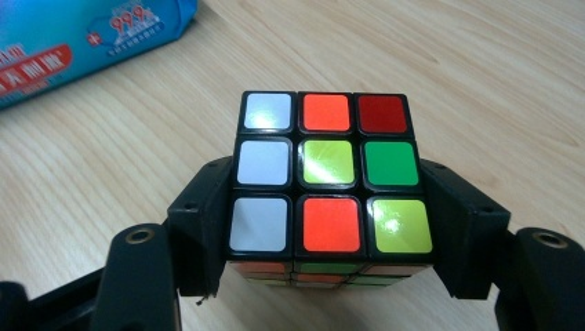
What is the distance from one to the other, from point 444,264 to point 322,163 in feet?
0.124

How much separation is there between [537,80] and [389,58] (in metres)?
0.104

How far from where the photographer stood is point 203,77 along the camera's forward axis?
0.628ft

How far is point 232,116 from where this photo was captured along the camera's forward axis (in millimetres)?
178

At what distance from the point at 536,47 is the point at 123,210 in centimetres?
29.9

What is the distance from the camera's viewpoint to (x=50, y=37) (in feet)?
0.516

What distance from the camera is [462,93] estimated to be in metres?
0.198

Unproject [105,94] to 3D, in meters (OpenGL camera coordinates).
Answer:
(-0.113, 0.043, -0.181)

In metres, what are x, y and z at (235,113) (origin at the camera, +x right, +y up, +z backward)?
(-0.034, 0.031, -0.179)

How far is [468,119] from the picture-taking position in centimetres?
18.7

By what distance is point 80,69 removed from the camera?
17.8 cm

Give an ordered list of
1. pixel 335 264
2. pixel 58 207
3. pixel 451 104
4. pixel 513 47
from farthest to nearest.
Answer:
1. pixel 513 47
2. pixel 451 104
3. pixel 58 207
4. pixel 335 264

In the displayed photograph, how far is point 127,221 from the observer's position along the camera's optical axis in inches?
5.72

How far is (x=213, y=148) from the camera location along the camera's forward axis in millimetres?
167

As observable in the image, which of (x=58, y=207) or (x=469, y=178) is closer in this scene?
(x=58, y=207)

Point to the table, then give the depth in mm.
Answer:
(483, 83), 203 mm

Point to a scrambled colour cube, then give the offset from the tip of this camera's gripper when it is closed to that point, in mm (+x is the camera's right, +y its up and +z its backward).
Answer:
(324, 168), offset (0, 6, 36)

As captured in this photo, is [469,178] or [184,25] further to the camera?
[184,25]

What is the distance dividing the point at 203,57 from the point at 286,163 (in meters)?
0.154
